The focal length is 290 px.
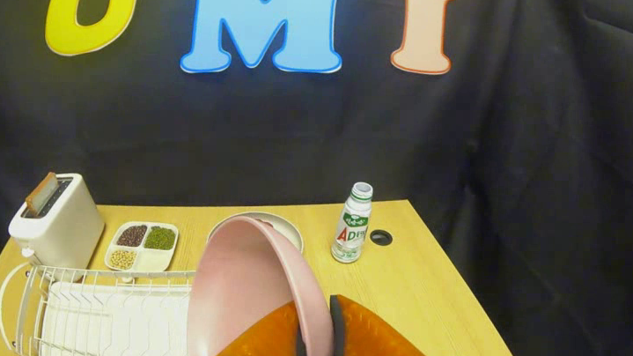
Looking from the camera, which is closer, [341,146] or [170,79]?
[170,79]

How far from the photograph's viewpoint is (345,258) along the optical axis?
55.9cm

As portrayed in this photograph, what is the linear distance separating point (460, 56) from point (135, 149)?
84.7cm

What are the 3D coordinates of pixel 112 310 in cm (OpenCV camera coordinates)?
(-36.9, 26.7, 36.5)

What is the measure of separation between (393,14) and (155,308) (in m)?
0.827

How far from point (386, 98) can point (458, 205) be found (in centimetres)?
50.7

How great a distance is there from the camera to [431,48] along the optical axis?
588 mm

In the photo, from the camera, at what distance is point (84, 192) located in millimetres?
476

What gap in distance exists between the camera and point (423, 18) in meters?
0.543

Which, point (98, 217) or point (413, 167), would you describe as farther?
point (413, 167)

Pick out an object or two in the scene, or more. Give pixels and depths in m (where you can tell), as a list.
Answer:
- divided tray [143,246]: 0.519 m
- bottle [352,224]: 0.506 m
- pink plate [246,279]: 0.213 m
- white dish rack [105,322]: 0.336 m
- table [437,297]: 0.489 m
- toaster [55,222]

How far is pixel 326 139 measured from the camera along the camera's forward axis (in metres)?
0.682

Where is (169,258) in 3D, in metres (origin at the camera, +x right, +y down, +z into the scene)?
(-0.295, 0.182, 0.504)

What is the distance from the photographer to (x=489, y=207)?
2.482ft

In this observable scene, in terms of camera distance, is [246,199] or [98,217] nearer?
[98,217]

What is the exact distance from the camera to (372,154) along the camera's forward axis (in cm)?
72.6

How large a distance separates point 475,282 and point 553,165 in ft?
1.666

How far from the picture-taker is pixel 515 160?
25.76 inches
